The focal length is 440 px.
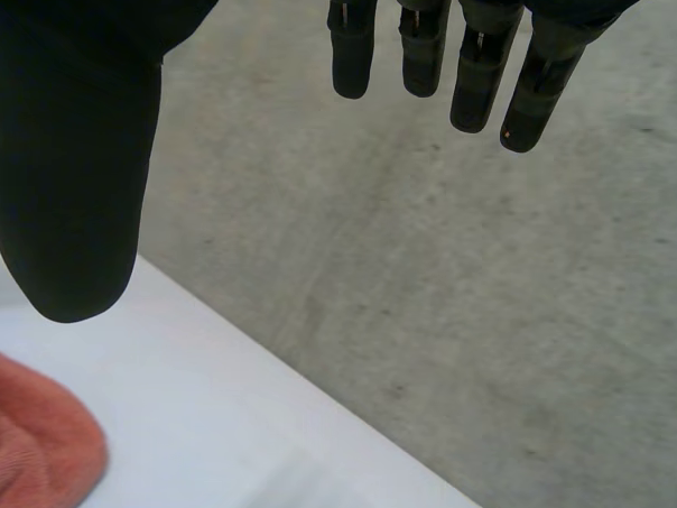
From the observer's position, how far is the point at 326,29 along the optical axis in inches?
28.80

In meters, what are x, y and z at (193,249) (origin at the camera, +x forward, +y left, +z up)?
(0.818, 0.270, 0.008)

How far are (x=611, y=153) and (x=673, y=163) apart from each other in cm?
7.1

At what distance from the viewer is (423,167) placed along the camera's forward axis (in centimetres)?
67.6

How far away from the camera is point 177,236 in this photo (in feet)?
2.724

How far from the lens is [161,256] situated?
84.1 cm

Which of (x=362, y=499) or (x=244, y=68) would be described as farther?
(x=244, y=68)

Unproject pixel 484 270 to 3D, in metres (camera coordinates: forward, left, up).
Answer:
(0.645, -0.213, -0.024)

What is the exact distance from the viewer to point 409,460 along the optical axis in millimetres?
661

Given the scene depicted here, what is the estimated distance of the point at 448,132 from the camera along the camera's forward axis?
0.663 meters

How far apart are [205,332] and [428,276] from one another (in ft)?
1.191

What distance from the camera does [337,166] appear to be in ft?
2.371

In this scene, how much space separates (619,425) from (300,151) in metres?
0.613

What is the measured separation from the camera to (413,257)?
0.681m

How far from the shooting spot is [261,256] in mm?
769

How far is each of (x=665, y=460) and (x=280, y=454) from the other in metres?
0.492

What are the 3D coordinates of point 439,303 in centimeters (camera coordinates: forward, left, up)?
(66.7, -15.2, -7.4)

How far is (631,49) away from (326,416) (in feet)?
2.165

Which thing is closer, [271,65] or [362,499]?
[362,499]

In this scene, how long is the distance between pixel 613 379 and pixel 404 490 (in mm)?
317
